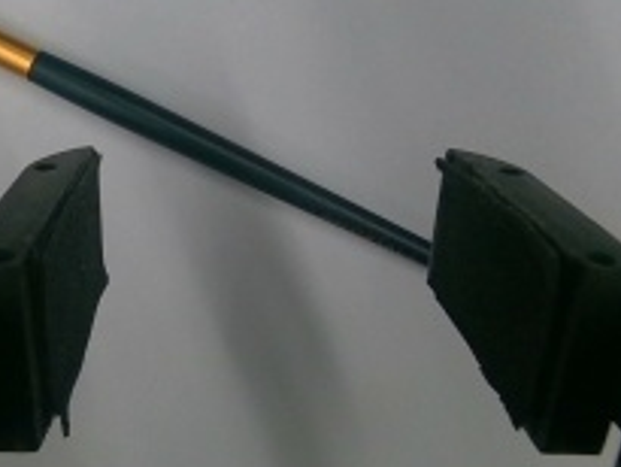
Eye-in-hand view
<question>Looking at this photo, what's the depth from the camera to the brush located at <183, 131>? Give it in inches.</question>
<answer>It's 5.6 inches away.</answer>
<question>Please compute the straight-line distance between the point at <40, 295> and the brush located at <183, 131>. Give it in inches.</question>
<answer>3.2 inches or so.</answer>
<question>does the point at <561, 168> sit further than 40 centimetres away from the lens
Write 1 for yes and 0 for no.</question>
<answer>0</answer>
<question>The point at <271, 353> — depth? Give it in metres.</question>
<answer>About 0.157 metres from the camera.</answer>
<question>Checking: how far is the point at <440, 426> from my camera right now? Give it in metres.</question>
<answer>Maybe 0.166 metres.</answer>
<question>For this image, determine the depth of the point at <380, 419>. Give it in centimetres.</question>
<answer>It's about 16.3 centimetres away.</answer>
